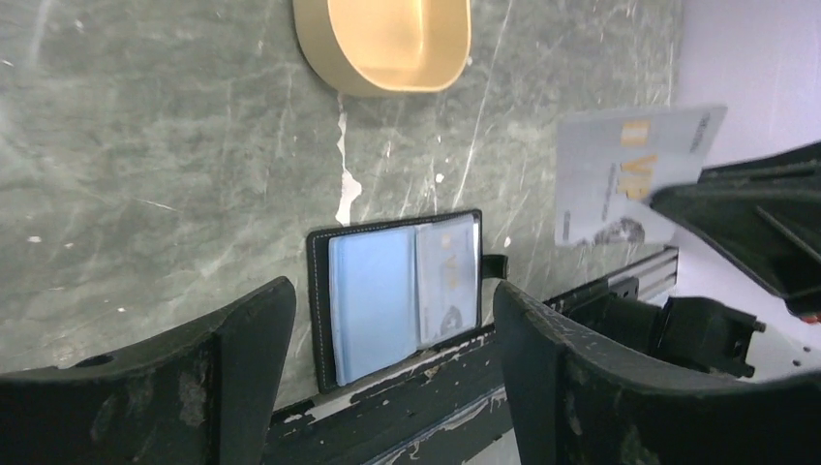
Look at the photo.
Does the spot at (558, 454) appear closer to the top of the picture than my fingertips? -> No
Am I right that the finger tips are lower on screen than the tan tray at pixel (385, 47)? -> Yes
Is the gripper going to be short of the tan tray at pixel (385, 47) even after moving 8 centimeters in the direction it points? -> Yes
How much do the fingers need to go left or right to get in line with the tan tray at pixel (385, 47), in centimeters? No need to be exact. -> 1 to the left
